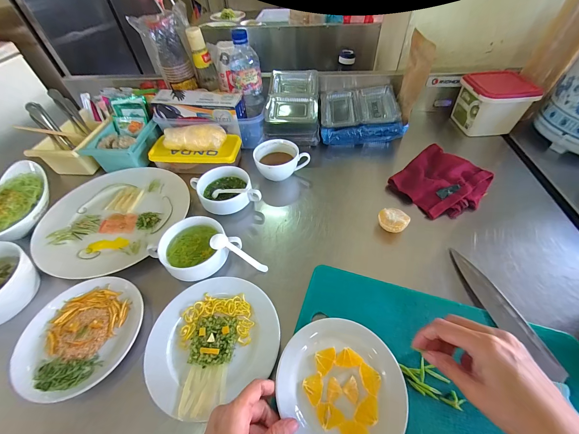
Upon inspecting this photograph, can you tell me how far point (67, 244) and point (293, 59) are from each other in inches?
59.06

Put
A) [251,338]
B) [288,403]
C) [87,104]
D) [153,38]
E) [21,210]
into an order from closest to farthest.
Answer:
1. [288,403]
2. [251,338]
3. [21,210]
4. [153,38]
5. [87,104]

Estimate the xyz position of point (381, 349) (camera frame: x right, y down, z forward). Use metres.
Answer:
(0.114, 0.163, 0.311)

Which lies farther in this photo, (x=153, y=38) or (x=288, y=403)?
(x=153, y=38)

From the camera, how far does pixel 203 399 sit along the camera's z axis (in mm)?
299

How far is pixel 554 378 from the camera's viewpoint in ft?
0.967

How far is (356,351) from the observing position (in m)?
0.315

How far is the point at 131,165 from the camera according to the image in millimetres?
581

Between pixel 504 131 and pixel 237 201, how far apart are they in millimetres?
649

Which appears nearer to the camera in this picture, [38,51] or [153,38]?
[153,38]

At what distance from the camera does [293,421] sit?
0.863ft

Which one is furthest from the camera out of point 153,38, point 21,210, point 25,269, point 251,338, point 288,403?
point 153,38

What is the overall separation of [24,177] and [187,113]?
13.62 inches

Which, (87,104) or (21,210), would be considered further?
(87,104)

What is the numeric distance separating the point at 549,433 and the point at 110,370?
443mm

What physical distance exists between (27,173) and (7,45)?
1.971 meters

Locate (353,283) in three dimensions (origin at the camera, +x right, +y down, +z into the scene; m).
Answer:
(0.097, 0.102, 0.385)

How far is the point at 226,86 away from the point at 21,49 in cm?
212.8

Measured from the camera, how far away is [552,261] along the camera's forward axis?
1.320 ft

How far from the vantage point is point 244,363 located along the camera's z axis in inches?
12.89

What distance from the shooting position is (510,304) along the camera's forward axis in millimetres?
353

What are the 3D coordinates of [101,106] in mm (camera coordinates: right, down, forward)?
(-496, -292, 669)

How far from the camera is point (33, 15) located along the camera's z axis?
5.365 ft
